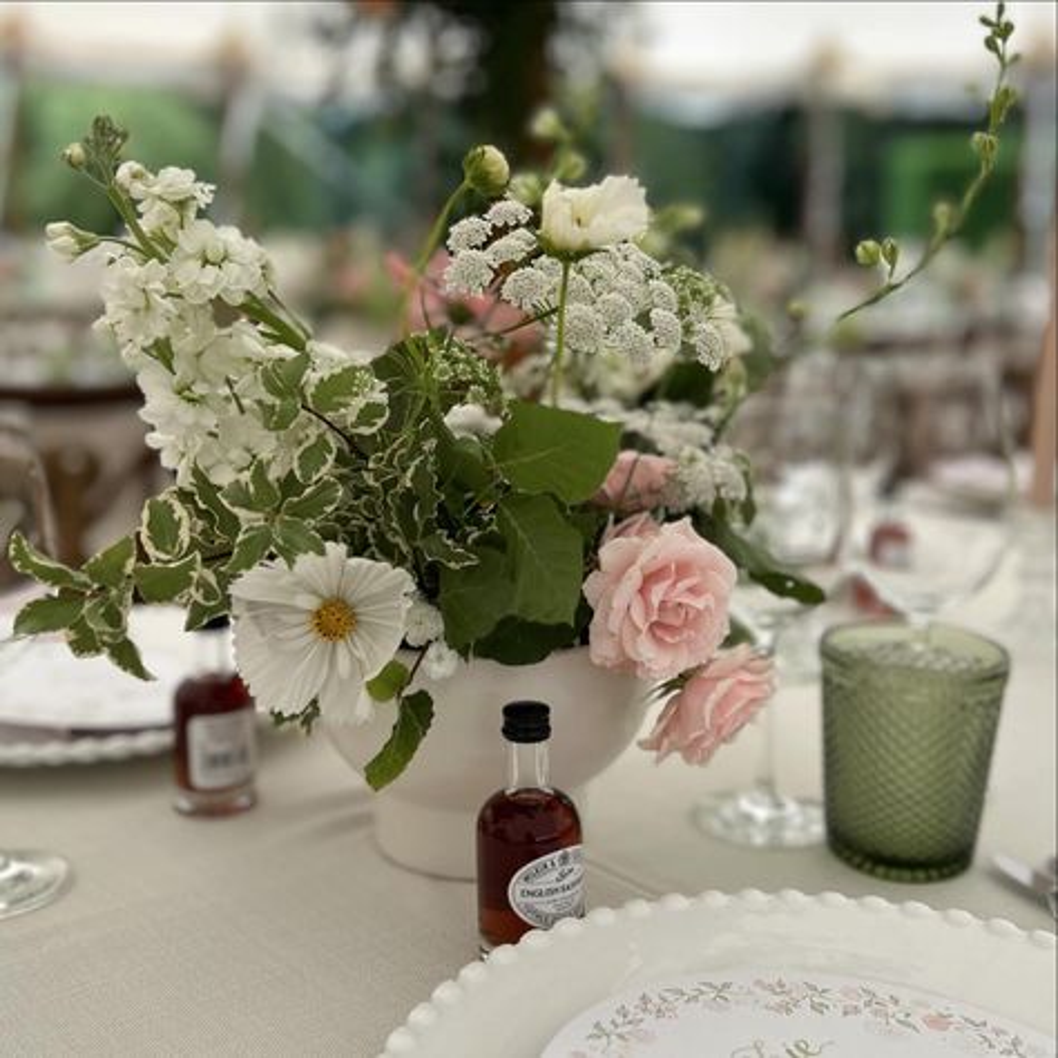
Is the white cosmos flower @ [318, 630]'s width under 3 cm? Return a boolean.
false

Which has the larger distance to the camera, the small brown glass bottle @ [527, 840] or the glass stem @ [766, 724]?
glass stem

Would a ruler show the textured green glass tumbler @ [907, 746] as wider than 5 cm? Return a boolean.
true

